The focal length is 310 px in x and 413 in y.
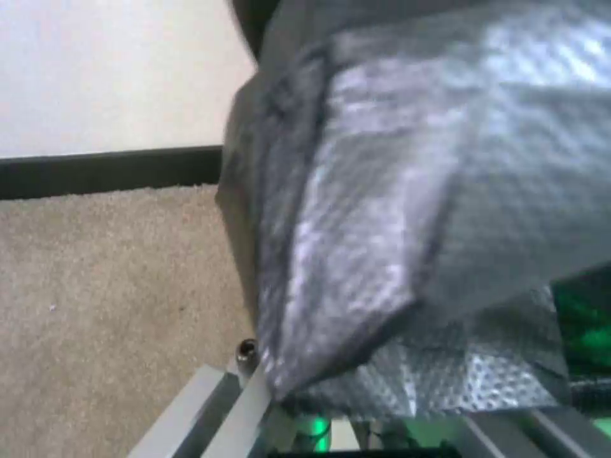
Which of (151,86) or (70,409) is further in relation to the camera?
(151,86)

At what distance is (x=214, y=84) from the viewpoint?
45.3 cm

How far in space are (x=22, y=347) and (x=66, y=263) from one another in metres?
0.10

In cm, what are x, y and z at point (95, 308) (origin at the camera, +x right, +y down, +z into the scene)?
(-25.2, 6.8, 37.1)

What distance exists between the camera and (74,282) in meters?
0.39

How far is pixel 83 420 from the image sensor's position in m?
0.30

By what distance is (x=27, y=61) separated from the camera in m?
0.38

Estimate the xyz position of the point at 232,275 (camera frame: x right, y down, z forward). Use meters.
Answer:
(-0.098, 0.043, 0.421)

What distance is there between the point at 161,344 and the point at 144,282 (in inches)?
3.13

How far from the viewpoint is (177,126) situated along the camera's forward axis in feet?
1.56

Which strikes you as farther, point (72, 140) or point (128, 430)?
point (72, 140)

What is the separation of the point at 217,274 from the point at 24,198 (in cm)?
32.0

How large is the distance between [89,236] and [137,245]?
0.07 metres

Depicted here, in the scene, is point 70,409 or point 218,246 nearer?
point 70,409

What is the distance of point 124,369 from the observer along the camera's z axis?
33.2cm

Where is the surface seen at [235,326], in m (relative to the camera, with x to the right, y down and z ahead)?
(-0.084, 0.085, 0.376)

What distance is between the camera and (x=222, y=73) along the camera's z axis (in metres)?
0.45

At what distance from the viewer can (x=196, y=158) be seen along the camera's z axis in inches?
20.01

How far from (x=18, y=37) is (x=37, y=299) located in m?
0.23

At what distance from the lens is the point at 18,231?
1.405ft
